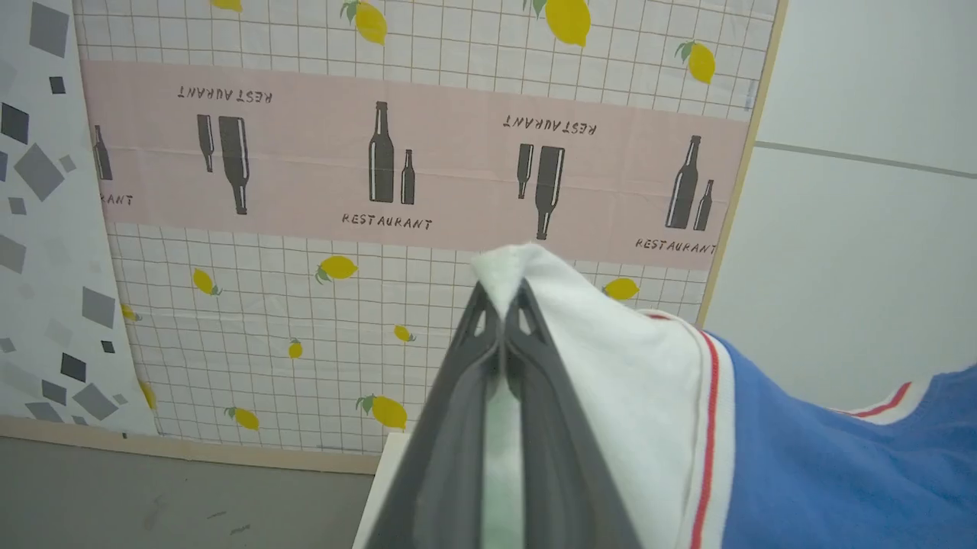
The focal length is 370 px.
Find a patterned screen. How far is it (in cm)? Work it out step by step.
Position in the image: (412, 183)
Endpoints: (108, 226), (720, 226)
Size in pixels = 720 - 108 = 612 px
Real size ≈ 123.1 cm
Depth = focal length × real size / size in pixels = 370 × 123.1 / 612 = 74.4 cm
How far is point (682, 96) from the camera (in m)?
0.682
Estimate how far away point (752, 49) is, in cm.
66.2
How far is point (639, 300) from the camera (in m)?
0.800
